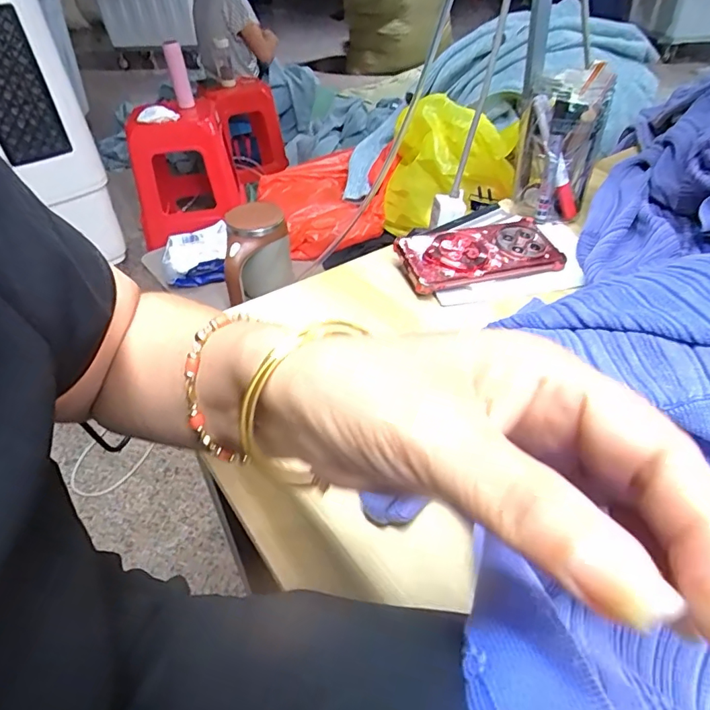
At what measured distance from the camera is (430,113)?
29.18 inches

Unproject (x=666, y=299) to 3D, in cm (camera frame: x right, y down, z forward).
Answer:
(16.3, -2.9, 25.7)

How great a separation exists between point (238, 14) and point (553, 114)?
6.810ft

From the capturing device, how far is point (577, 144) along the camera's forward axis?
0.530m

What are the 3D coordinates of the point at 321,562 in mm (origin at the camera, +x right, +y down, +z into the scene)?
(-20, 125, 297)

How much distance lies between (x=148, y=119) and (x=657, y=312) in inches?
70.12

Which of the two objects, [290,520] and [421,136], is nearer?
[290,520]

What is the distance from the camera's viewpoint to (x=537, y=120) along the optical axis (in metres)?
0.531

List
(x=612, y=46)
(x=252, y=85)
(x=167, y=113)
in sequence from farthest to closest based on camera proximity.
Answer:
1. (x=252, y=85)
2. (x=167, y=113)
3. (x=612, y=46)

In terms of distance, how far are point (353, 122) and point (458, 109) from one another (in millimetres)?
1389

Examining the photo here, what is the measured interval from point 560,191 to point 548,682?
23.37 inches

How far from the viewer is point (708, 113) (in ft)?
1.662

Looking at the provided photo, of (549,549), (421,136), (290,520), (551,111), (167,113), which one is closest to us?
(549,549)

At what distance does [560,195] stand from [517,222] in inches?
4.14

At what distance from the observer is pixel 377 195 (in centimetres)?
87.4

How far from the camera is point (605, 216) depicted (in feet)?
1.724

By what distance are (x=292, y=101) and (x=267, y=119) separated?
1.510 feet

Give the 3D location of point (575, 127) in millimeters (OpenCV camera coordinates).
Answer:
(233, -240, 519)

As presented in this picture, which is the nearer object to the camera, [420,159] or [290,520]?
[290,520]

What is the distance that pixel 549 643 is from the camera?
0.415ft

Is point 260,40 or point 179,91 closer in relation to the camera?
point 179,91

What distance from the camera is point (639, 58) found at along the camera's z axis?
3.051 ft

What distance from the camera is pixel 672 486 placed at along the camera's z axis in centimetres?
11.5
